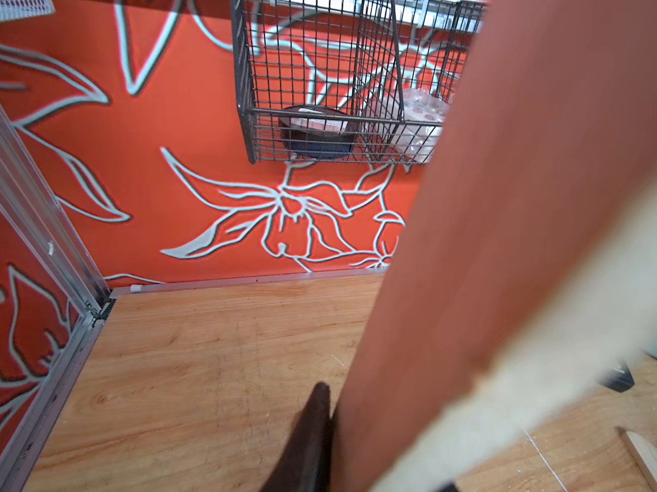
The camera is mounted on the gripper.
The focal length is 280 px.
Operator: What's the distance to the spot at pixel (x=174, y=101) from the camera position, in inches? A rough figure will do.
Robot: 13 inches
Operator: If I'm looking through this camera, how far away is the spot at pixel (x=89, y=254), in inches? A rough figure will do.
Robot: 18 inches
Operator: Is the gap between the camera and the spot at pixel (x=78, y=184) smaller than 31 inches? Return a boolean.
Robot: True
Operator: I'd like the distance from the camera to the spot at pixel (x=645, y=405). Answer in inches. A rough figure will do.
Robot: 14 inches
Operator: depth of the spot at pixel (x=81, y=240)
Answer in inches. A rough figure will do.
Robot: 17 inches
